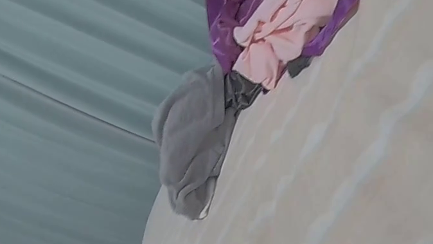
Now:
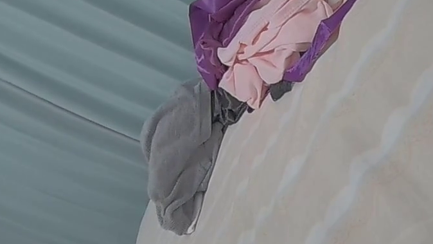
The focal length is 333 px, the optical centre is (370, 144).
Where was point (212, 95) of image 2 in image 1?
[225, 80]
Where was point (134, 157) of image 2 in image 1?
[141, 155]
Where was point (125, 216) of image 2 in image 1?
[132, 214]
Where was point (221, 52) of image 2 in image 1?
[238, 32]
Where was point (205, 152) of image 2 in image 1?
[218, 137]
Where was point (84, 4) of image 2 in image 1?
[91, 2]
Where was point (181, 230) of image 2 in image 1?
[193, 214]
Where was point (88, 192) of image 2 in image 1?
[95, 190]
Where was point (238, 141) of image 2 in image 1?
[253, 121]
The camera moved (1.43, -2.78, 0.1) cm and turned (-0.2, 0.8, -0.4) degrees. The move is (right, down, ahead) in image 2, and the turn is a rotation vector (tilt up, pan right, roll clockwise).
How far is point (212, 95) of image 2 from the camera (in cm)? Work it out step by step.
Same point in image 1: (225, 80)
Lens distortion: too large to triangulate
Depth by eye: about 51.4 cm
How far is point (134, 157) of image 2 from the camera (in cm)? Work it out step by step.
Same point in image 1: (141, 155)
Lens distortion: too large to triangulate
Depth by eye: about 163.8 cm
